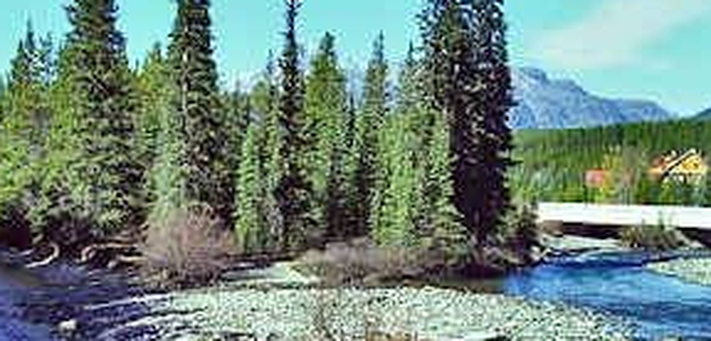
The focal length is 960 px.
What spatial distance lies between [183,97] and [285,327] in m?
22.7

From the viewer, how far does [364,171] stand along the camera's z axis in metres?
56.1

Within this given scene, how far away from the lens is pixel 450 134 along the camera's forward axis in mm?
48782

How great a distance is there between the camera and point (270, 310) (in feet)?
94.4

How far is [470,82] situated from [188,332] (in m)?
29.0

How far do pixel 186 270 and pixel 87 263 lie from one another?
401 inches

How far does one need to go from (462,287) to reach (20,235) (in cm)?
2829

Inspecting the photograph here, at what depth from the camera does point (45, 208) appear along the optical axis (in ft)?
165

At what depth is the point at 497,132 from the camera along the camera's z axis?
53665 mm

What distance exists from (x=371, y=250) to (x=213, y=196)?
829cm

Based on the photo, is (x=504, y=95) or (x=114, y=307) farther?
(x=504, y=95)

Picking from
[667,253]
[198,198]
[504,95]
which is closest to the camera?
[198,198]

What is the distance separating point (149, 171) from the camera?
2026 inches

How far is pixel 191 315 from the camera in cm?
2832

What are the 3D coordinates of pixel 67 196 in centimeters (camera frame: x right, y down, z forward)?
(-1524, 136, 4928)

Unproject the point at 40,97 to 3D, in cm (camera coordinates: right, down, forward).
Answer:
(-1884, -438, 5564)

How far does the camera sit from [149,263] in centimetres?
4005

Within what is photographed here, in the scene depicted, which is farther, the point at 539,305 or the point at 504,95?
the point at 504,95

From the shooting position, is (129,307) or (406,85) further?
(406,85)

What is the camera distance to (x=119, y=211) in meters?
47.1

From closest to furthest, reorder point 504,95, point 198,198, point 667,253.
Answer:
point 198,198
point 504,95
point 667,253

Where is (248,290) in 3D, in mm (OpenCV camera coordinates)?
(-4013, 4445, 35178)

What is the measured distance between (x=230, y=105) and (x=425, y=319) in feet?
133
